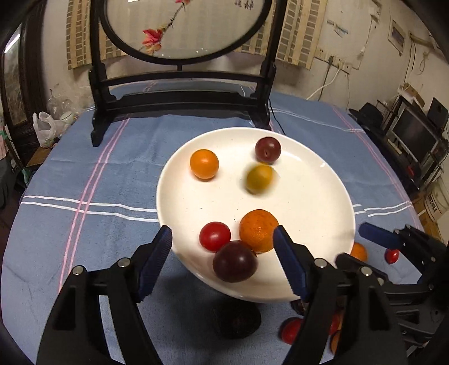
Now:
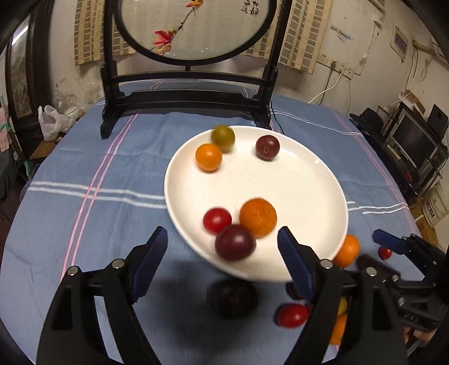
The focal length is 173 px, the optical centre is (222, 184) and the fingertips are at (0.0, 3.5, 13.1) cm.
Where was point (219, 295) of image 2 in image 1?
[219, 317]
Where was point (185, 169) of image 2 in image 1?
[179, 178]
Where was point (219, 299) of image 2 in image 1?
[219, 321]
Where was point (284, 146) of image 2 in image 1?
[285, 148]
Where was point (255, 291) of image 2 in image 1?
[257, 311]
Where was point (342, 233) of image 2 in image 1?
[350, 240]
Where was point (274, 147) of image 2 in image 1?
[275, 150]
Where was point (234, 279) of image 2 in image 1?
[235, 301]
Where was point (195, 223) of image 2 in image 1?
[191, 239]
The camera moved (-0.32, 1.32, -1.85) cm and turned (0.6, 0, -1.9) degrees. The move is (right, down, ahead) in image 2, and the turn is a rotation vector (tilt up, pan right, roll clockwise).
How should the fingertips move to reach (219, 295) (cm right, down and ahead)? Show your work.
Match in image 1: (219, 317)
Lens distortion: too large to triangulate
Depth by eye ≈ 13.3 cm
Right of the camera ≈ -0.2 cm
Down from the camera ≈ 10.0 cm
From the fingertips = (right, down, depth) - fingertips = (-0.2, 10.0, 13.3) - (0.0, 3.5, 13.1) = (-0.2, 6.5, 0.2) cm
Between the fingers? no
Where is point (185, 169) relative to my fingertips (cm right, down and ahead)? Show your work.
Match in image 1: (179, 178)
Lens distortion: small
Without the rotation = (179, 178) rotated by (-0.6, 0, 1.9) degrees = (179, 178)
Shift in y = 178 - 169 = 9 px, too small to triangulate
Depth by eye ≈ 23.0 cm
Right of the camera = (x - centre x) · depth / focal length = (185 - 222) · 23.0 / 173 = -4.9 cm
Down from the camera = (y - centre y) · depth / focal length = (169 - 184) · 23.0 / 173 = -2.0 cm
From the fingertips = (right, down, depth) - fingertips = (-4.9, -2.0, 23.0) - (0.0, 3.5, 13.1) = (-4.9, -5.5, 9.9) cm
Between the fingers? no
